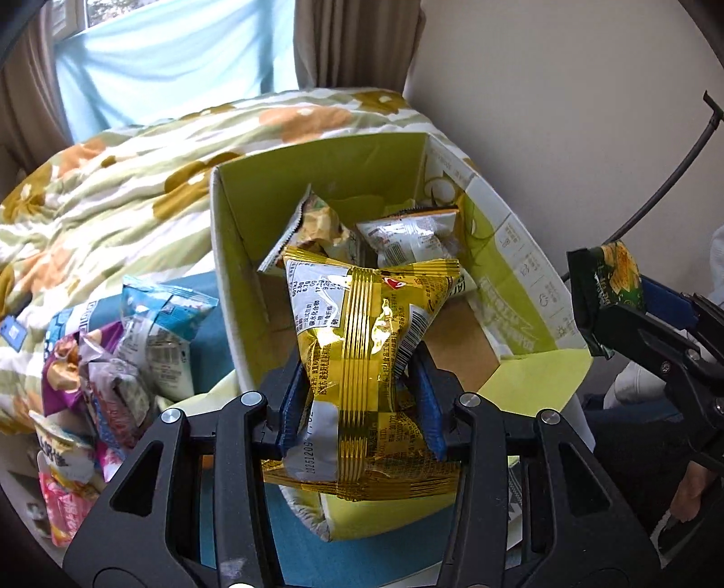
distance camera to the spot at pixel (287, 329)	26.4cm.
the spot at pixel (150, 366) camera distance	19.9cm.
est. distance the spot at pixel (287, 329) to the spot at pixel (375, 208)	17.7cm.
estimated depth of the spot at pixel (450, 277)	10.8cm.
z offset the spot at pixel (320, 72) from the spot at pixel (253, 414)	91.8cm.
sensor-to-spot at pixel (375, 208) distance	33.5cm.
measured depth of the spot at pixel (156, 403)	18.0cm.
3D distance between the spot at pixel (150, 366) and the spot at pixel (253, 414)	21.7cm.
